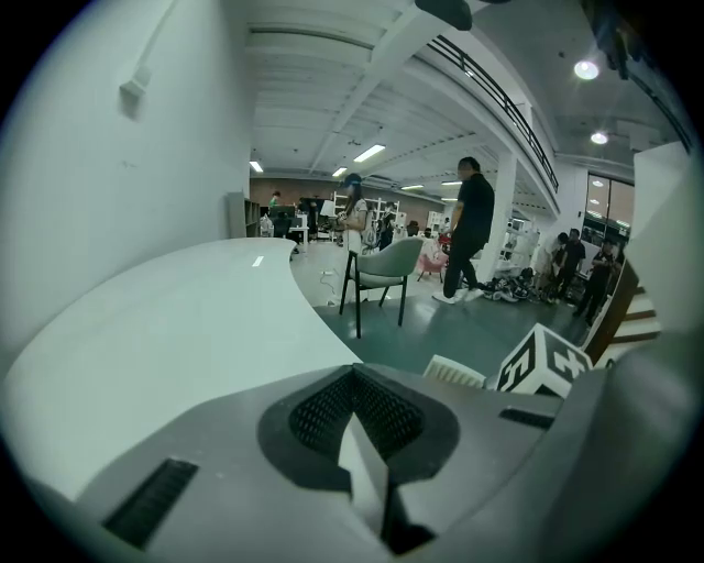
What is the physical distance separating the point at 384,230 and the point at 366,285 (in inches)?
124.60

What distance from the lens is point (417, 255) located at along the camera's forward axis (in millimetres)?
1051

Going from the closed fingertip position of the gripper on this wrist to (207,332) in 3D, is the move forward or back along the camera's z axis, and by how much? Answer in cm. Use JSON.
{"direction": "forward", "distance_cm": 3.9}

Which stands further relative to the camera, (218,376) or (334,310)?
(334,310)

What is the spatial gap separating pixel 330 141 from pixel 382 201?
94.23 inches

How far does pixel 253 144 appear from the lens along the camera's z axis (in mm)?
2805

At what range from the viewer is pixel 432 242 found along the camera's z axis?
345.6 cm

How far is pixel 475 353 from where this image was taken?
1.120 meters

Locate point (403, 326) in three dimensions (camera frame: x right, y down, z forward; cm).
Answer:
(47.6, 38.7, 143.3)

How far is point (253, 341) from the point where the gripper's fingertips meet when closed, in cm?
11.6

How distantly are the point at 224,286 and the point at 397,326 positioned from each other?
1.389 metres

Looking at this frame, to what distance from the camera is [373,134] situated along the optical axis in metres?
2.618

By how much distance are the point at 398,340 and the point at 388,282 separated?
479mm

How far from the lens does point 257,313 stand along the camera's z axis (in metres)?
0.196

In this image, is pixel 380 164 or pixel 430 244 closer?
pixel 430 244

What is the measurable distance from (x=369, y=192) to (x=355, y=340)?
15.209 feet

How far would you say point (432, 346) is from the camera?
119.6 cm

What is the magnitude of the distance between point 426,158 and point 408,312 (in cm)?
398.3

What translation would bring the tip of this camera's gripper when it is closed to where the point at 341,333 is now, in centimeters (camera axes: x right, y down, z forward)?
(-7.5, 34.4, 116.1)

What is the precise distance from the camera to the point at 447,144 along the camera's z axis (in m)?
2.398

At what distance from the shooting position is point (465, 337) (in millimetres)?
1323

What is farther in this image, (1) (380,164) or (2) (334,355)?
(1) (380,164)

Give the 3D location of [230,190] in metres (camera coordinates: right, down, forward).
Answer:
(-1.022, -0.792, 1.137)

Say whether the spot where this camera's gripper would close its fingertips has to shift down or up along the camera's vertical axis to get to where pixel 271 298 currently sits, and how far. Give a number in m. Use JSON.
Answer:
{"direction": "up", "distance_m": 0.030}

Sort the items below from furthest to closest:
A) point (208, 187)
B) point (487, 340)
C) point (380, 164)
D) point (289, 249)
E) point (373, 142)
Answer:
point (380, 164) → point (373, 142) → point (487, 340) → point (208, 187) → point (289, 249)

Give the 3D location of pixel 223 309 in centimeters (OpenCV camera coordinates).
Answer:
(-17.1, 3.6, 19.3)

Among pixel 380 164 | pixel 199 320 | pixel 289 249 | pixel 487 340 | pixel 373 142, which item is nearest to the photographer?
pixel 199 320
